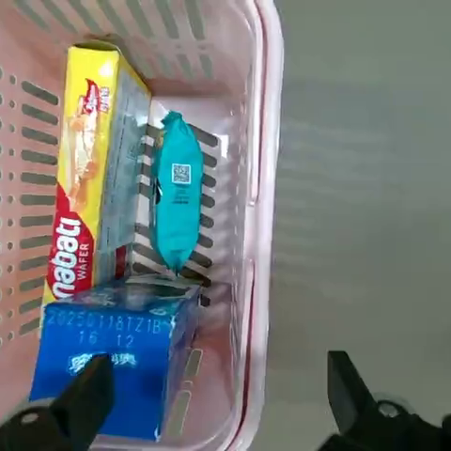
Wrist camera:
Projected onto the approach axis, the distance from the fingertips to the teal packet at pixel <178, 155> comes to 14 cm.
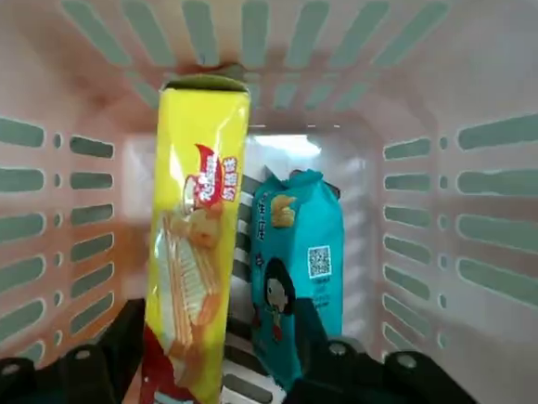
Projected onto the approach axis, the distance from the fingertips to the teal packet at pixel <298, 228> comes to 2 cm.
